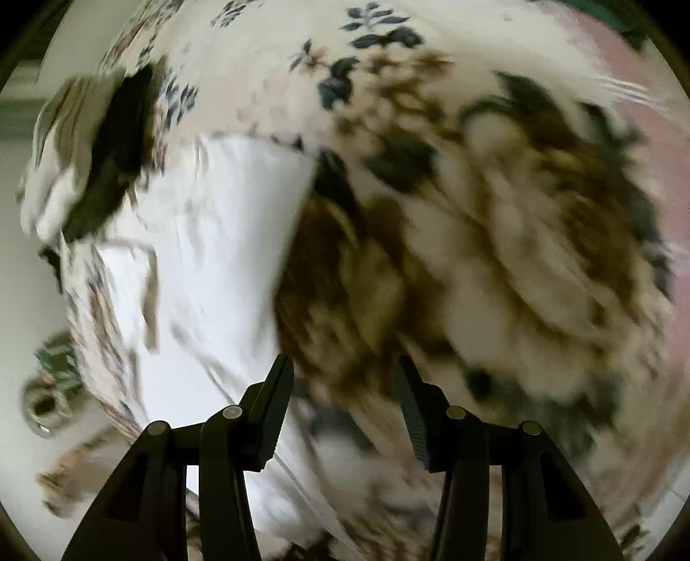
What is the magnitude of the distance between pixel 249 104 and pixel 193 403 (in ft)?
1.151

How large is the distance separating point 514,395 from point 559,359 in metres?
0.041

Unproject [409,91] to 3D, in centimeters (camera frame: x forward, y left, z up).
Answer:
(14.9, -4.7, 14.6)

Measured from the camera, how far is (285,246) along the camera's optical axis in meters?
0.201

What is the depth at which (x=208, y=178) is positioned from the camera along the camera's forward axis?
0.733 ft

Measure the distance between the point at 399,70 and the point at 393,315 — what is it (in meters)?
0.186

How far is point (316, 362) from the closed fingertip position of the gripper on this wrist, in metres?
0.078

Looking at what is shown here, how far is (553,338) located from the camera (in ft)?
0.446

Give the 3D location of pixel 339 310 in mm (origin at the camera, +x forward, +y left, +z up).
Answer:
(189, 4, -13)

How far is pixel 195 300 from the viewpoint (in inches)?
9.61

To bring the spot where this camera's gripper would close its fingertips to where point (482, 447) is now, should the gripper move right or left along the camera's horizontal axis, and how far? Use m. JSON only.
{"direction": "right", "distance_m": 0.037}

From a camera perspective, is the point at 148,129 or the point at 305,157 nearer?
the point at 305,157

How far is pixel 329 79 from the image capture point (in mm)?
167

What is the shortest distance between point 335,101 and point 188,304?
24.3cm

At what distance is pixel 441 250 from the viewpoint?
159 millimetres

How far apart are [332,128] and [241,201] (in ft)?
0.322

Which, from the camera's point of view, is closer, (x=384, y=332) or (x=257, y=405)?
(x=257, y=405)

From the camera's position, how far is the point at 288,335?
208 millimetres

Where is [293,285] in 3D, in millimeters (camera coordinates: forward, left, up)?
(202, 40, 5)

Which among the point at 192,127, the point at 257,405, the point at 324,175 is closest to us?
the point at 257,405

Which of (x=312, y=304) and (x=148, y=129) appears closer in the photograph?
(x=312, y=304)

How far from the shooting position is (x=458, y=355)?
0.162 meters

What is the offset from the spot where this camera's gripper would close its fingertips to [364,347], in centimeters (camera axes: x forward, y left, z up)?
(5.6, -1.2, -0.3)

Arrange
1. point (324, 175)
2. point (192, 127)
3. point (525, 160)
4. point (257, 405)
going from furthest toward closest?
point (192, 127) → point (324, 175) → point (525, 160) → point (257, 405)

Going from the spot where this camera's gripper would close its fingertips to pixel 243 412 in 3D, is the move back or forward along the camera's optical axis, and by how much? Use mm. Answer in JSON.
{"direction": "back", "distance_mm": 56}

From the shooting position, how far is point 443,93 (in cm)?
14.0

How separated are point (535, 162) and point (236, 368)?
0.297 m
